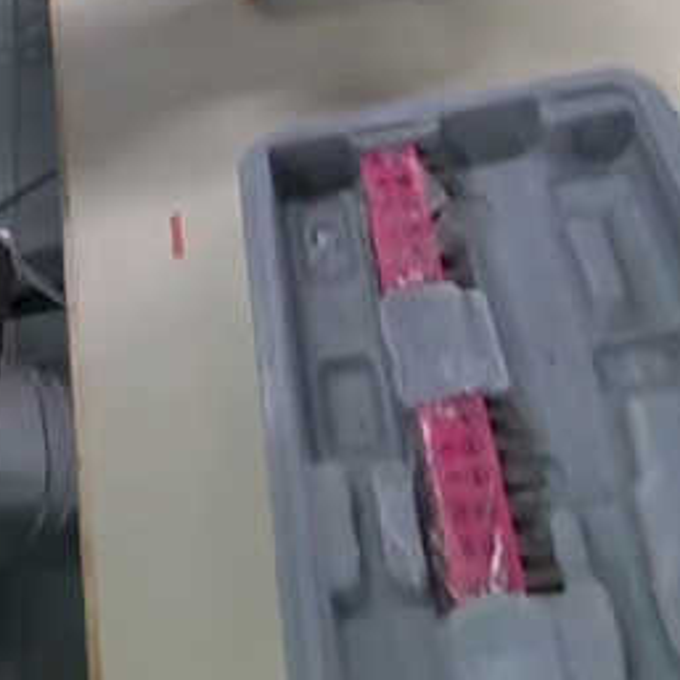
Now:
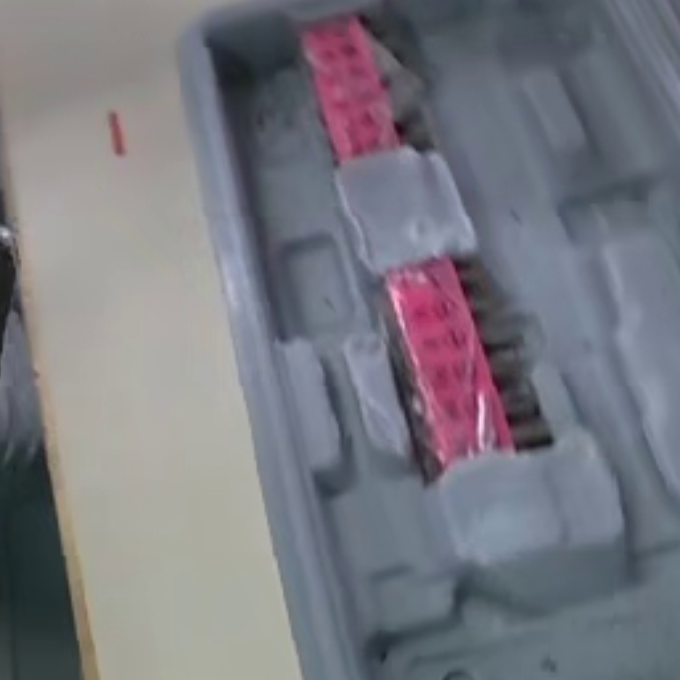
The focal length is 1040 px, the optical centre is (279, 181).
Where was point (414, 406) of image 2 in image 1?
[433, 538]
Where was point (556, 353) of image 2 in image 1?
[576, 499]
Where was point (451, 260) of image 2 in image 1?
[482, 398]
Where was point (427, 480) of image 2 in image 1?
[440, 613]
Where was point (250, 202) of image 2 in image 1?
[296, 318]
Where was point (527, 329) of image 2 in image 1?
[550, 472]
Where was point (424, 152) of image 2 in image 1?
[466, 288]
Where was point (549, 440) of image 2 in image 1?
[560, 587]
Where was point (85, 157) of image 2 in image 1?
[146, 255]
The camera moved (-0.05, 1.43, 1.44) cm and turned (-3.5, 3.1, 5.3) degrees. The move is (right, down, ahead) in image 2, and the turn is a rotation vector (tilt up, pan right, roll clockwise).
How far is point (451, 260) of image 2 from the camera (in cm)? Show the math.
Match in image 1: (482, 398)
Lens distortion: small
Corrected for the turn = (482, 398) rotated by (3.5, -3.1, -5.3) degrees = (438, 314)
Parallax in y = 314 - 260 = 54 px
Pixels from centre = 314 - 181 = 133 px
Depth = (focal length × move down - pixels from centre × move ahead) / parallax = (1040 × 1.43 - 133 × 1.44) / 54 = (1487.2 - 191.52) / 54 = 1295.68 / 54 = 24.0 cm
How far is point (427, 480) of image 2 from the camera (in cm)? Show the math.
Match in image 1: (440, 613)
Lens distortion: small
Corrected for the turn = (440, 613) rotated by (3.5, -3.1, -5.3) degrees = (415, 524)
Parallax in y = 524 - 480 = 44 px
Pixels from centre = 524 - 181 = 343 px
Depth = (focal length × move down - pixels from centre × move ahead) / parallax = (1040 × 1.43 - 343 × 1.44) / 44 = (1487.2 - 493.92) / 44 = 993.28 / 44 = 22.6 cm
